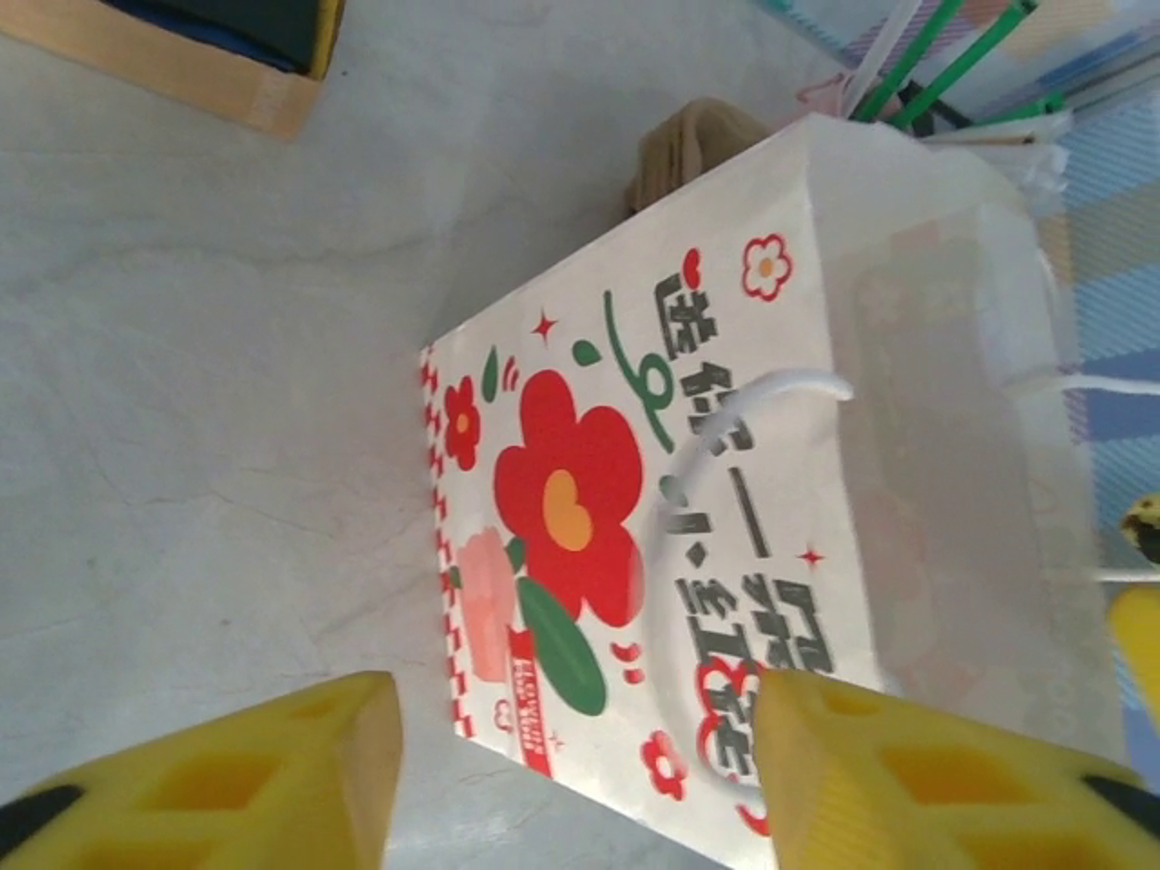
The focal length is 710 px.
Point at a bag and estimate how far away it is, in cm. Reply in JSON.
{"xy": [889, 539], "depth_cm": 17.7}
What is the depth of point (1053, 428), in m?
0.233
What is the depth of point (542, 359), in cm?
28.8
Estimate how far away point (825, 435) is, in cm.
17.6
